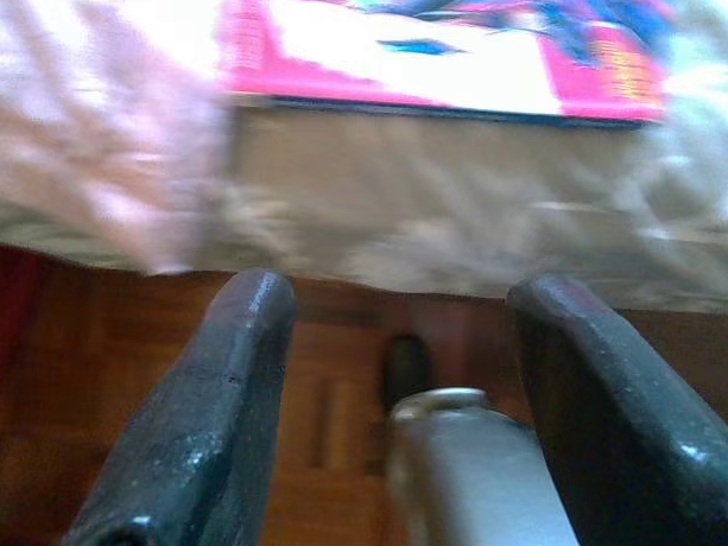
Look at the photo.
- In this picture, how far from the camera is the book seen at column 435, row 55, in centimetres? Use a full sentence.
- The distance from the camera to the book seen at column 435, row 55 is 24.2 cm.
- Estimate the real-world distance between the book seen at column 435, row 55 and the spot at pixel column 609, row 61. Use centimetres. Use a full sentence.
- Measured in 3D, the distance from the book seen at column 435, row 55 to the spot at pixel column 609, row 61 is 9.3 cm.
- Under 30 cm from the camera, the spot at pixel column 134, row 147? Answer yes or no.
- yes
